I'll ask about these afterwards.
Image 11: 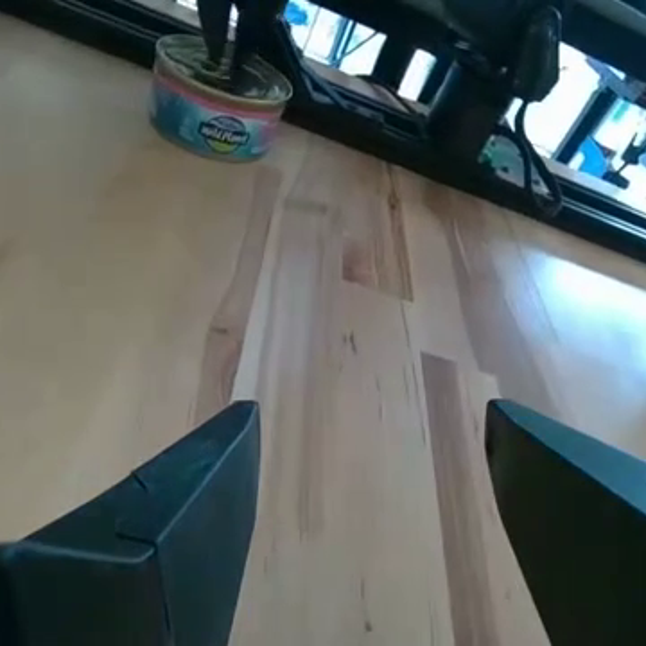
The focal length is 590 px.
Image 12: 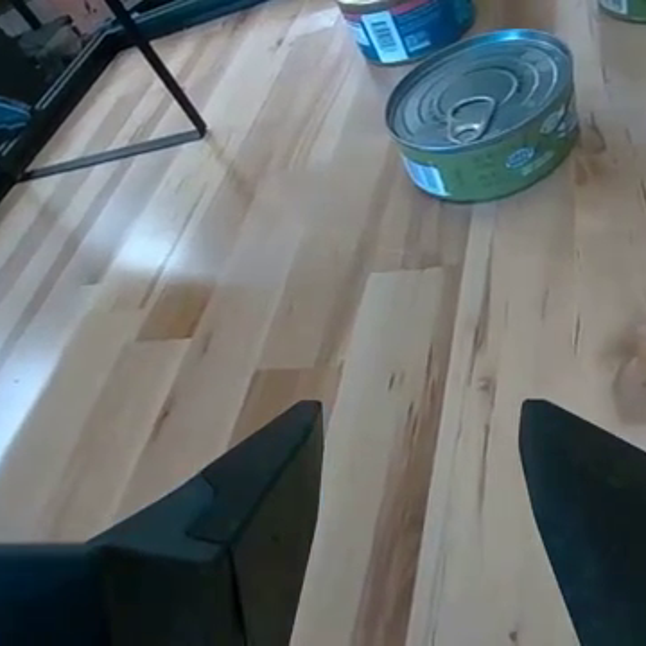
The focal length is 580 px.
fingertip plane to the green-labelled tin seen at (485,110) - 7 inches
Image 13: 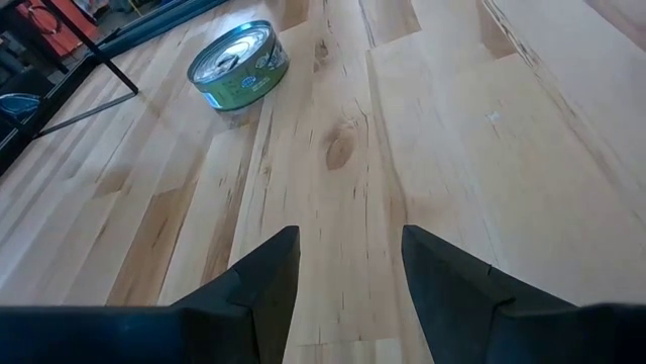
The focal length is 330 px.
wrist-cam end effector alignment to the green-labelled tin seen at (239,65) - Left: 3 inches / up: 2 inches
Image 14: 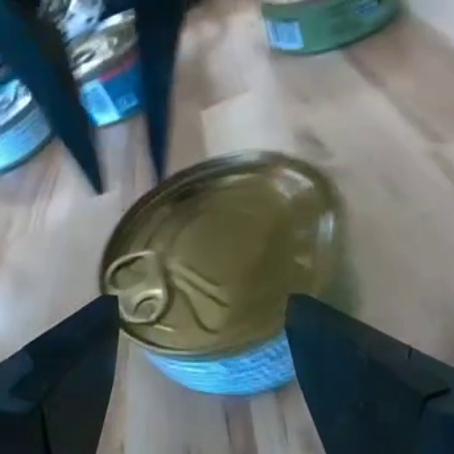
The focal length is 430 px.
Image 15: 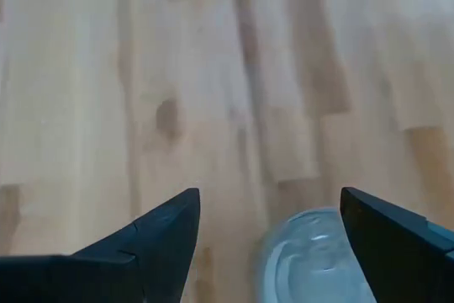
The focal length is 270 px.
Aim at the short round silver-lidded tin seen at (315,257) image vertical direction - Down
